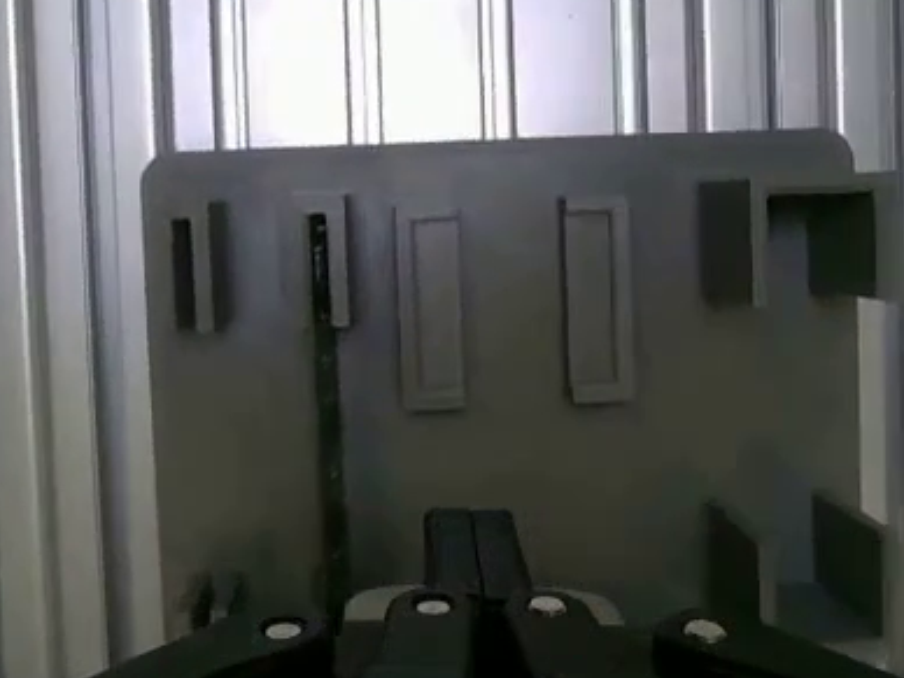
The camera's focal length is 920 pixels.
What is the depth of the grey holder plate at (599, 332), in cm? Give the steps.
Physical span: about 20.6 cm
Opposite edges: (155, 393), (856, 370)
Span in pixels = sqrt((856 - 155)^2 + (393 - 370)^2) = 701 px
Depth = focal length * physical span / span in pixels = 920 * 20.6 / 701 = 27.0 cm
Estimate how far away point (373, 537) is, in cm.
26.7
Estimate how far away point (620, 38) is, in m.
0.273
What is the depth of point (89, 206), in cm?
26.9
